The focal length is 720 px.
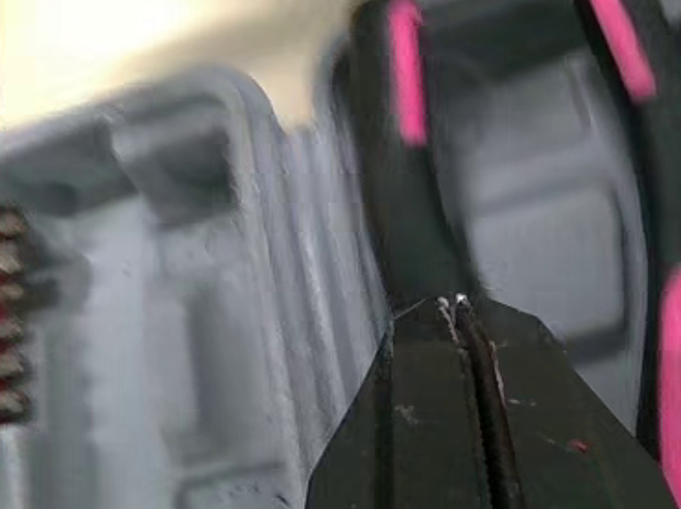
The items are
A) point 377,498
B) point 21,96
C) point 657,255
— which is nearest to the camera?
point 377,498

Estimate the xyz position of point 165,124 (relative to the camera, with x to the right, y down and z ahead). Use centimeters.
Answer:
(-3.5, -2.6, 15.1)

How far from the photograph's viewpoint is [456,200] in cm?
14.1

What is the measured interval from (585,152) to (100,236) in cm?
10.6

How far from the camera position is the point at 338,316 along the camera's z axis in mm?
125

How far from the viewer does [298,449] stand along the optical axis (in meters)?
0.119

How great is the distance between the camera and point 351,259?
129mm

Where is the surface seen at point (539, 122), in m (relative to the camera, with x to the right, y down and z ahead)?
(0.039, -0.026, 0.140)

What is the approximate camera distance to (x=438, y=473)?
60 millimetres

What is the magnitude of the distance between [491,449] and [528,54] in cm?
10.0

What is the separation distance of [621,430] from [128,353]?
0.373 ft

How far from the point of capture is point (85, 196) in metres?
0.168

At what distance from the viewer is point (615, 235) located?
0.414 ft

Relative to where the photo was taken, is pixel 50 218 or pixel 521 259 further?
pixel 50 218

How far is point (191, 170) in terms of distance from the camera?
0.515 ft

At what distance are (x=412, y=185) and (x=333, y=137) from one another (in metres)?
0.021

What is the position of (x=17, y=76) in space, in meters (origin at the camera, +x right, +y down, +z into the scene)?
(-0.093, -0.051, 0.216)

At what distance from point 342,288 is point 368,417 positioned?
0.058m

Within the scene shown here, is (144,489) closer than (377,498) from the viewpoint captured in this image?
No

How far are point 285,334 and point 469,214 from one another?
0.042 m

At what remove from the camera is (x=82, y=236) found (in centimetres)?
16.7

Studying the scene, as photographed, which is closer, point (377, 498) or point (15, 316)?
point (377, 498)

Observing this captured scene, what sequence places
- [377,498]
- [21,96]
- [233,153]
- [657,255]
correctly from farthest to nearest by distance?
[21,96]
[233,153]
[657,255]
[377,498]
